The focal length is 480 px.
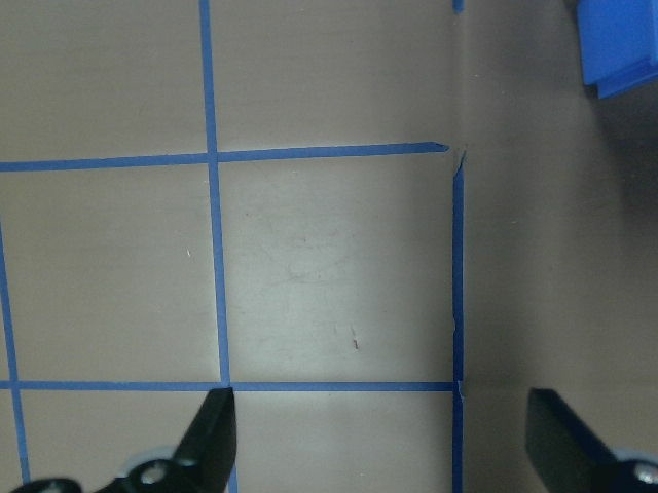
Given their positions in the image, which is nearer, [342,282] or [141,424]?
[342,282]

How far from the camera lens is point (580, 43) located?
0.432m

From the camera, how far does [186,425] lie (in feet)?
1.685

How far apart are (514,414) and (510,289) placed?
128 millimetres

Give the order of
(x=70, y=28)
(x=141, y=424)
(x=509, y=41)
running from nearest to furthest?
(x=509, y=41) → (x=70, y=28) → (x=141, y=424)

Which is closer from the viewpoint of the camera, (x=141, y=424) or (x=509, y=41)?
(x=509, y=41)

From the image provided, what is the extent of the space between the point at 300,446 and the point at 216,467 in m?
0.412

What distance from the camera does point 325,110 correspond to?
46.1 cm

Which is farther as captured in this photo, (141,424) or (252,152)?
(141,424)

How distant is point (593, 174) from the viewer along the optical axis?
44.4 centimetres

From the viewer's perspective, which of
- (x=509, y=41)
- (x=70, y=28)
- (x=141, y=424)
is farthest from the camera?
(x=141, y=424)

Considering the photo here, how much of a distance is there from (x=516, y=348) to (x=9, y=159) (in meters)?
0.556

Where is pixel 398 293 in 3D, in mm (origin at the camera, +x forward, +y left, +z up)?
(475, -65, -46)

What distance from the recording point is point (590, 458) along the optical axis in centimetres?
10.4

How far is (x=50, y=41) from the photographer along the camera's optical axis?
0.479 meters

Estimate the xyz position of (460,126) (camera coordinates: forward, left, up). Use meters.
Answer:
(0.451, -0.120, 0.114)

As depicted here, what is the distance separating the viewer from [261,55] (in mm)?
462

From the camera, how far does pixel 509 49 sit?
43.9 cm

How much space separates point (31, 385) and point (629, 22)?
66.2 cm

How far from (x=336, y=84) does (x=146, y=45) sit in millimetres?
194

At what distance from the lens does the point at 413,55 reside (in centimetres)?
44.8

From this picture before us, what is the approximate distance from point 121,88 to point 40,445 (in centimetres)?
40.4

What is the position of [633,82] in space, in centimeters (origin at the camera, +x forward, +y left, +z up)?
(37.5, -23.8, 13.0)
